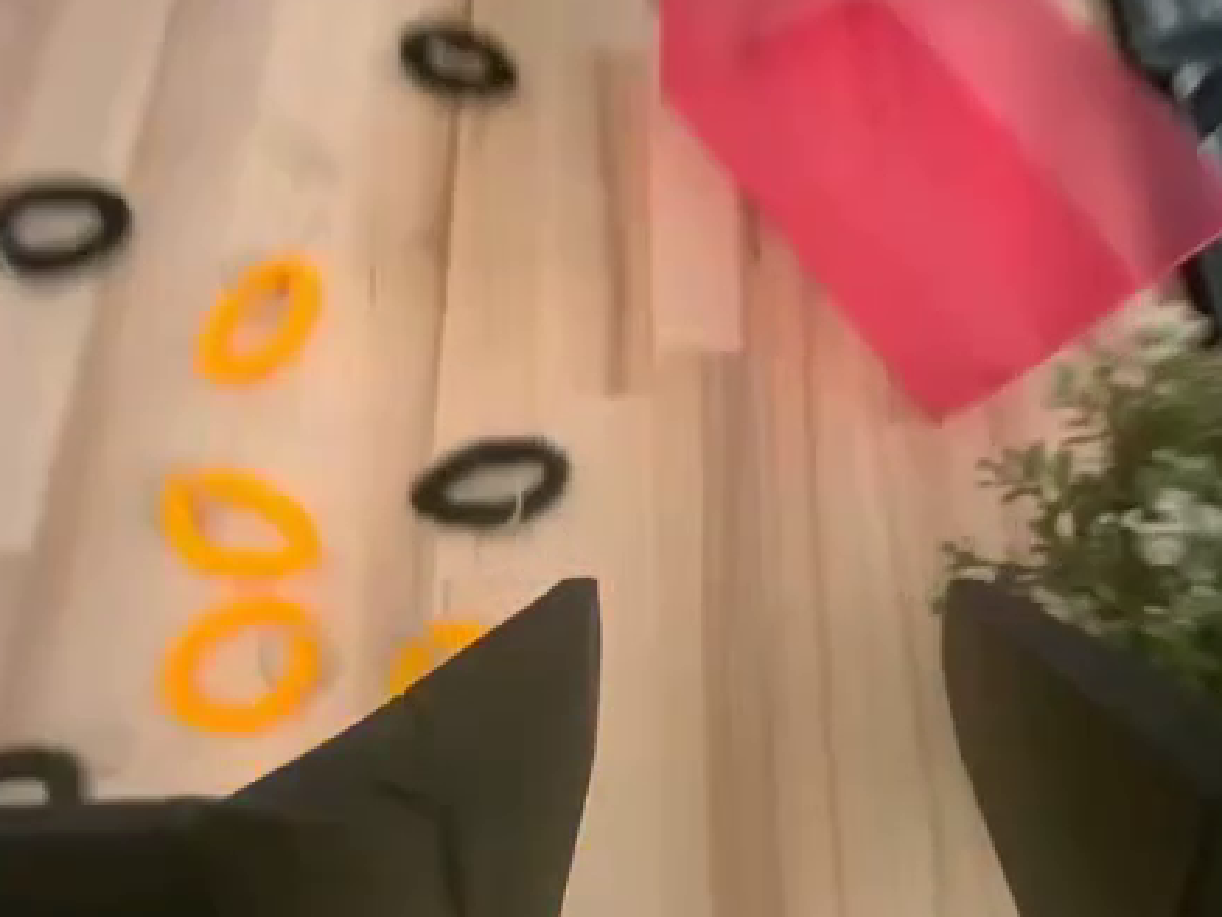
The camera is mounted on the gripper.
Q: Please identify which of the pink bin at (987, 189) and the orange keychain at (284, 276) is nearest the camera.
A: The closer one is the orange keychain.
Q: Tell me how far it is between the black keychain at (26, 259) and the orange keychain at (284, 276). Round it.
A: 10 cm
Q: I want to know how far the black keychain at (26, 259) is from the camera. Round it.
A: Roughly 37 cm from the viewpoint.
